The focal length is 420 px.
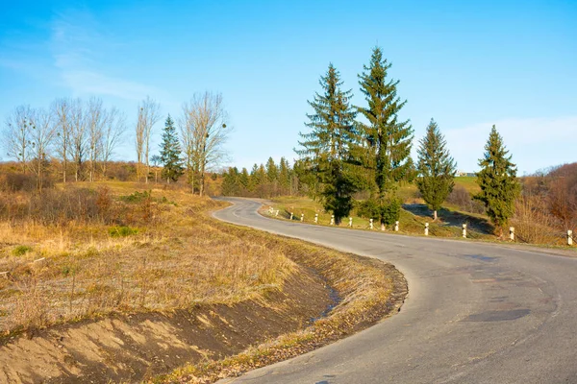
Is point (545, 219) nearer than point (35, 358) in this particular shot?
No

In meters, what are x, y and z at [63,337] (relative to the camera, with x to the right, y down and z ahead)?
(-3.20, 2.07, 6.04)

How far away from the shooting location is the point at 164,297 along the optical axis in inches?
346

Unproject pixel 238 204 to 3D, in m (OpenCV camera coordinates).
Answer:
(-8.19, 1.95, 68.81)

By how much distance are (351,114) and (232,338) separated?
31036 millimetres

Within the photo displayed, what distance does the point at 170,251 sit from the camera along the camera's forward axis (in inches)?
666

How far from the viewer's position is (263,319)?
348 inches

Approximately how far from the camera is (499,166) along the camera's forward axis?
43.9 m

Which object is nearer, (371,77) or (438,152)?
(371,77)

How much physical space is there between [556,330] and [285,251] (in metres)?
14.8

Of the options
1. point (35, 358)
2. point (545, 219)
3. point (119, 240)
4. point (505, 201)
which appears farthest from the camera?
point (505, 201)

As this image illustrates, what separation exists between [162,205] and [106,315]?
3542 centimetres

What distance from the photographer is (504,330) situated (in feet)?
21.5

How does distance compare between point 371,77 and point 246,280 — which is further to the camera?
point 371,77

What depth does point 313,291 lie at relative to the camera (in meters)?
12.4

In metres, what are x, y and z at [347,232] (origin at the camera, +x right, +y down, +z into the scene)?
(3.68, 2.54, 26.41)

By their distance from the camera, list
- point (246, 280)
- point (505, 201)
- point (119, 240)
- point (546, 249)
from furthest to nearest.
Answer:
point (505, 201), point (119, 240), point (546, 249), point (246, 280)

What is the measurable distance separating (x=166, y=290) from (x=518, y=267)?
9.72 meters

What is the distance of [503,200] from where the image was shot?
43.2 m

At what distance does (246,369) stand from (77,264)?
897 cm

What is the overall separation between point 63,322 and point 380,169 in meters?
27.1

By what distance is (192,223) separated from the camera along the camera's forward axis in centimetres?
3250

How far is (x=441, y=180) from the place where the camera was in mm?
60125
